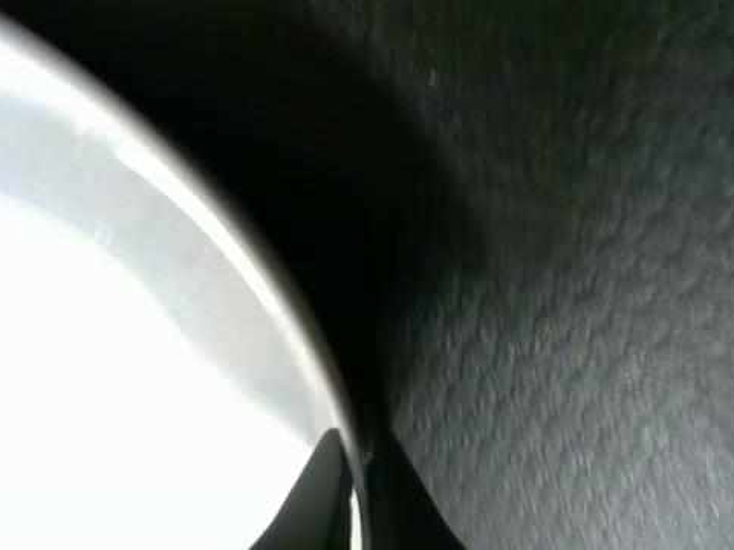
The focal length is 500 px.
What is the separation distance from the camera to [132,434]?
11.7 cm

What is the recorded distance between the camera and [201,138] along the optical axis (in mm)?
88

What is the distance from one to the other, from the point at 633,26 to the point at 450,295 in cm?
4.9

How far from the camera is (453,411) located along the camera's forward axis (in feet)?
0.32

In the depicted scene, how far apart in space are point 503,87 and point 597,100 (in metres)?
0.01

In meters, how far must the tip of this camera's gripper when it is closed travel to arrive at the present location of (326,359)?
0.02

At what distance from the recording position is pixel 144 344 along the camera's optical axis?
0.11 meters

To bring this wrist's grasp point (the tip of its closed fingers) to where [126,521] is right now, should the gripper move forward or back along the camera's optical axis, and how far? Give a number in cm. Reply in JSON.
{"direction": "forward", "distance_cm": 3.4}

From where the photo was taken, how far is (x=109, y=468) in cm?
12.3

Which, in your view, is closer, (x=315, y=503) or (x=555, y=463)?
(x=315, y=503)

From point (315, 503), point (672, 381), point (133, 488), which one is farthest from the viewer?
point (133, 488)

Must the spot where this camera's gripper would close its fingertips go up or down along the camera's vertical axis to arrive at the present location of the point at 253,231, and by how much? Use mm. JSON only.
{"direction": "up", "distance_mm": 43}

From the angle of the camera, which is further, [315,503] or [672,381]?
[672,381]

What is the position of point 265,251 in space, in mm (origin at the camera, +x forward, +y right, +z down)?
(93, -19, -4)

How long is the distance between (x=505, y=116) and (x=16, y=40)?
0.290ft

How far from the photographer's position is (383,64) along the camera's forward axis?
3.07 inches

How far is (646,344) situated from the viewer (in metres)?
0.08

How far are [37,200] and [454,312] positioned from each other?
8.7 centimetres

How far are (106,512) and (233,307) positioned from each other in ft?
0.25

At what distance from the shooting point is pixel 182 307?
10.1 cm

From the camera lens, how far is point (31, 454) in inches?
5.05

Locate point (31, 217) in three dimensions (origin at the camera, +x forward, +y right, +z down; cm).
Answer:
(10.2, -7.0, -1.2)

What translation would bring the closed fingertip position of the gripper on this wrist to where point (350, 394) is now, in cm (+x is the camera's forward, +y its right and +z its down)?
(0.5, -0.2, -1.0)

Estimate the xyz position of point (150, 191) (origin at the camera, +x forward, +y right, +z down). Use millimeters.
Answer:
(93, -41, -16)

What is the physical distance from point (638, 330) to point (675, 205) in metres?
0.02

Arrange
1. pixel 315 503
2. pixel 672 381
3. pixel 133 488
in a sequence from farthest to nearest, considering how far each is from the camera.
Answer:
1. pixel 133 488
2. pixel 672 381
3. pixel 315 503
